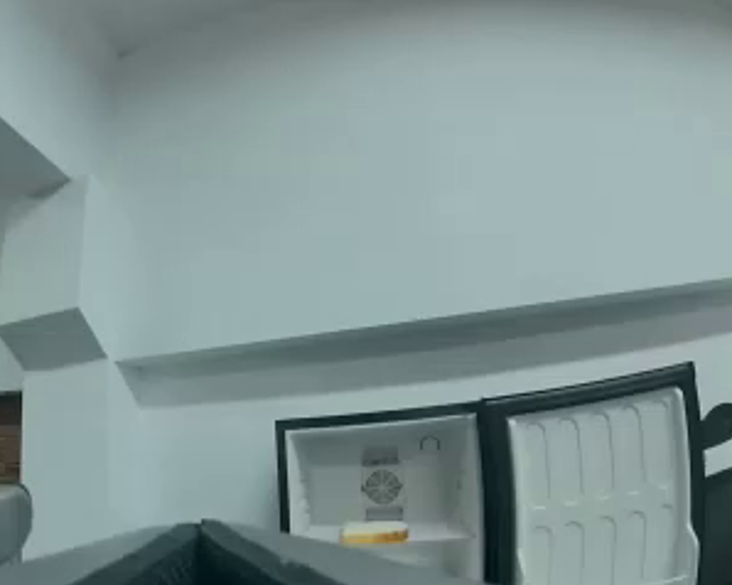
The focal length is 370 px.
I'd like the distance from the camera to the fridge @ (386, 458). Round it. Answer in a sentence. The fridge @ (386, 458) is at a depth of 89 centimeters.
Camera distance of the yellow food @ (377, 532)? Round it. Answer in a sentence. The camera depth at the yellow food @ (377, 532) is 70 centimeters.
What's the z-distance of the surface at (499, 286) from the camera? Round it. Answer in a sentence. The distance from the camera to the surface at (499, 286) is 107 centimeters.
